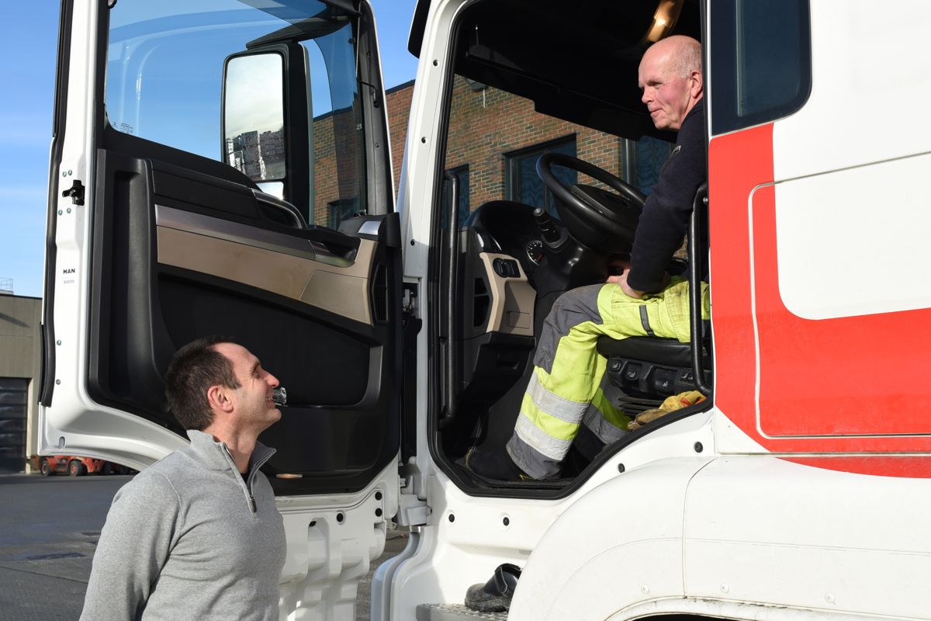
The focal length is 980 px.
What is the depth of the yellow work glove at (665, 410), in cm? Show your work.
Endpoints: (628, 425), (703, 394)
Physical size ≈ 21.4 cm
Size in pixels = √((703 - 628)² + (425 - 394)²) = 81 px
Distance = focal length · physical size / size in pixels = 980 · 21.4 / 81 = 258.9 cm
